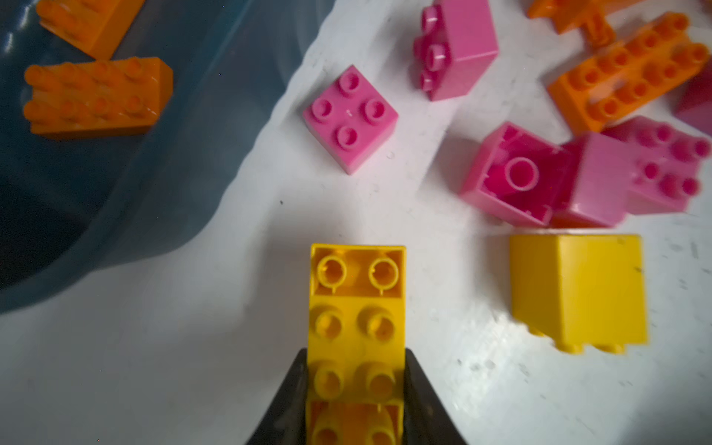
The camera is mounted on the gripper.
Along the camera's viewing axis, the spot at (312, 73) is 5.2 inches out.
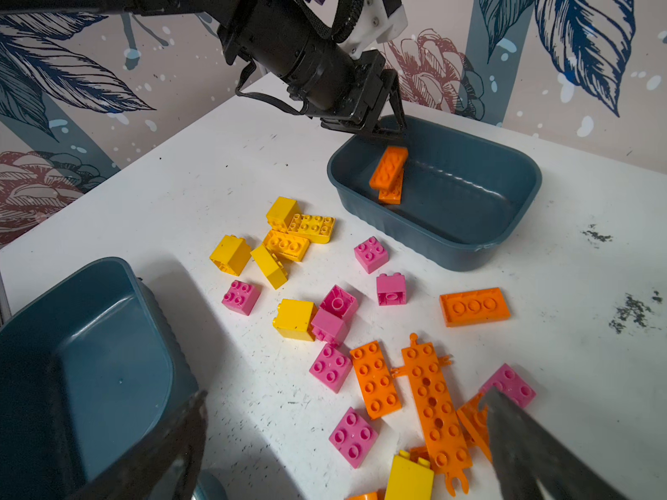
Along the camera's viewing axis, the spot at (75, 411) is 13.2 inches out.
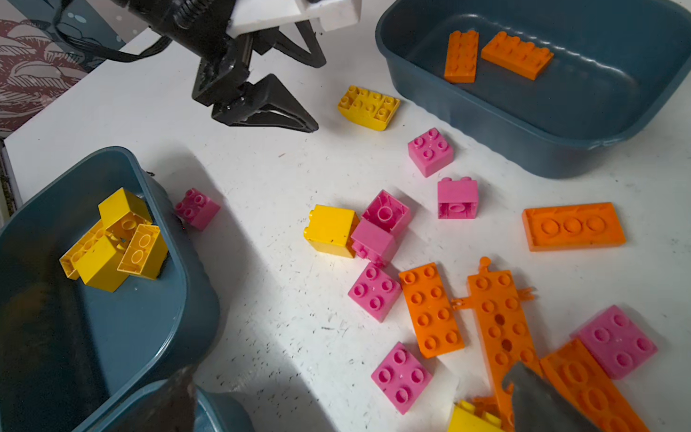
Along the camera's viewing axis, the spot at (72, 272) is 13.8 inches out.
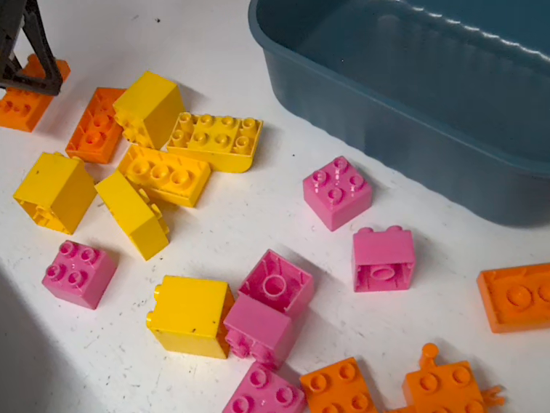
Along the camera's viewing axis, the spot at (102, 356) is 11.2 inches out.
